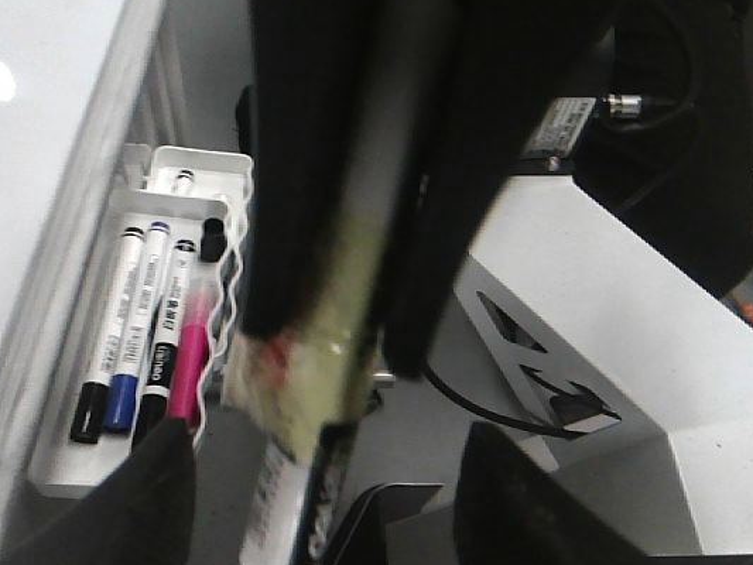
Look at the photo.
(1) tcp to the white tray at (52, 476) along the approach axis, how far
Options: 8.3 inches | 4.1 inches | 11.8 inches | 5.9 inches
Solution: 8.3 inches
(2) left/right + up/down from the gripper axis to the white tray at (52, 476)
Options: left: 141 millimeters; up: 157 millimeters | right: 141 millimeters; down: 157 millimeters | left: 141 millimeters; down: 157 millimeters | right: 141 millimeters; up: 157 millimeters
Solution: left: 141 millimeters; down: 157 millimeters
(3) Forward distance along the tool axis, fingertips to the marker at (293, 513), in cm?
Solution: 0.6 centimeters.
